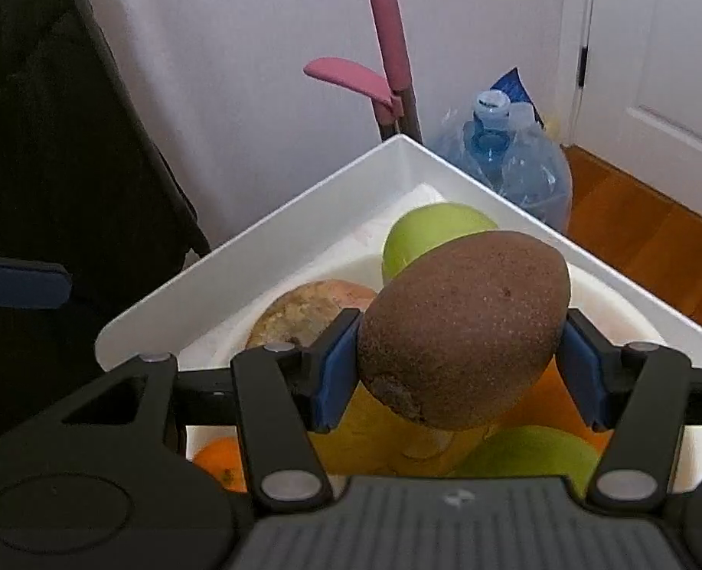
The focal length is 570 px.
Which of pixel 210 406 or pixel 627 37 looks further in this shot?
pixel 627 37

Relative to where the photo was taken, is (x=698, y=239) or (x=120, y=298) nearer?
(x=120, y=298)

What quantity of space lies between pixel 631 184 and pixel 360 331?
1328 millimetres

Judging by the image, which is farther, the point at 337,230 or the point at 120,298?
the point at 120,298

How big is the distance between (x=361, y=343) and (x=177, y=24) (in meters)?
0.635

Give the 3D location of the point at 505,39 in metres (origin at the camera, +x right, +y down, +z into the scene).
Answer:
(0.301, -0.489, 1.031)

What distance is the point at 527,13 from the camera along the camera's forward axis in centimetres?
102.2

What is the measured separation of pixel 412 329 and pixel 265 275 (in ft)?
0.570

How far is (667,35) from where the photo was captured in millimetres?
923

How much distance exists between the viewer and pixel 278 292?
11.24 inches

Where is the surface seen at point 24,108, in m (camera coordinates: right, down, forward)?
(-0.293, -0.136, 0.423)

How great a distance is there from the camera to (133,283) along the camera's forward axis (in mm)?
592

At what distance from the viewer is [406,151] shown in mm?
296

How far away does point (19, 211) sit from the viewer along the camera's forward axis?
1.443 ft

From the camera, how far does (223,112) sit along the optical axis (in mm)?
756

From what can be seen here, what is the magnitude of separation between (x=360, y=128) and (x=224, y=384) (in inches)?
35.11

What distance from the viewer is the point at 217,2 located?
0.642m
